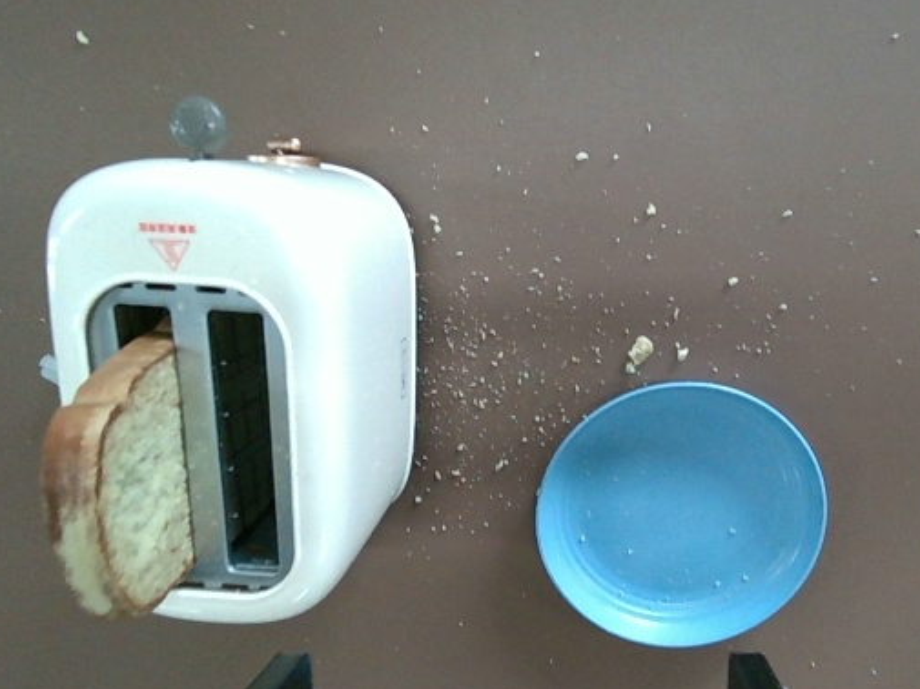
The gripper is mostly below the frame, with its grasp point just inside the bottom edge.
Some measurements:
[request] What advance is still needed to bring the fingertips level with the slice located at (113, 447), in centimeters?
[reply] 10.8
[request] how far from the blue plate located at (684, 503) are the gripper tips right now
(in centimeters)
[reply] 34.9
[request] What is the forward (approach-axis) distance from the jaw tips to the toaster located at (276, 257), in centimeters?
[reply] 14.4
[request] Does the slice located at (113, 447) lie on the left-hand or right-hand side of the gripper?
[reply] left
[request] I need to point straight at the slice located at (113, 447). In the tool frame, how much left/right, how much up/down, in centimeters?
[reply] left: 16.4, up: 3.5
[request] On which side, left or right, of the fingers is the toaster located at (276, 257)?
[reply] left
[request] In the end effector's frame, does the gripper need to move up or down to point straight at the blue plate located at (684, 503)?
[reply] down
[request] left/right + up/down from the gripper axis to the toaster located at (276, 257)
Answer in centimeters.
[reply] left: 11.3, up: 11.1
